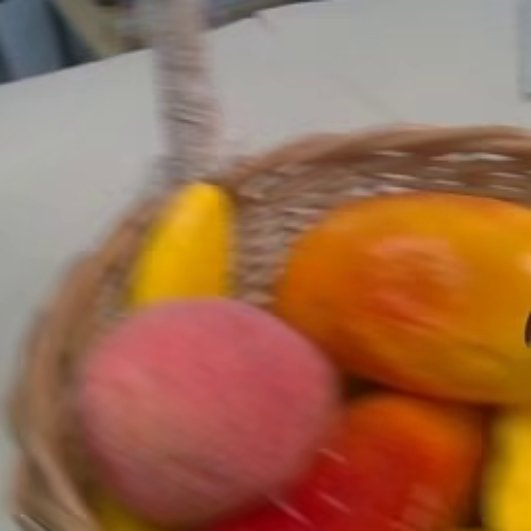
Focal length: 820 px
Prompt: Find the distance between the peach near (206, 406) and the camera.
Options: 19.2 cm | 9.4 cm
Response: 19.2 cm

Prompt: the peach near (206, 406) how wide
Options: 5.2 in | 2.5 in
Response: 2.5 in

